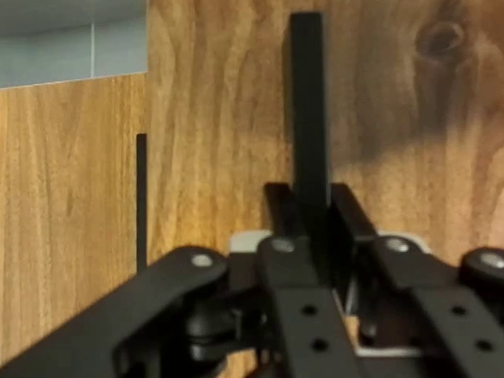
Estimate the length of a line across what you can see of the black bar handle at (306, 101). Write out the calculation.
Real size ~ 5.7 cm
Endpoints: (302, 11), (312, 221)
Size in the image = sqrt((312 - 302)**2 + (221 - 11)**2) = 210 px
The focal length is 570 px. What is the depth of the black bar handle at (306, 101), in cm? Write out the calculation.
Distance from the camera = focal length * real size / size in the image = 570 * 5.7 / 210 = 15.5 cm
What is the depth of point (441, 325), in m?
0.09
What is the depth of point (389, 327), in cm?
11.2
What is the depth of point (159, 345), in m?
0.10
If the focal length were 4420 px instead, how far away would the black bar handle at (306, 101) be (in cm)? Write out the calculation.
Distance from the camera = focal length * real size / size in the image = 4420 * 5.7 / 210 = 120.0 cm
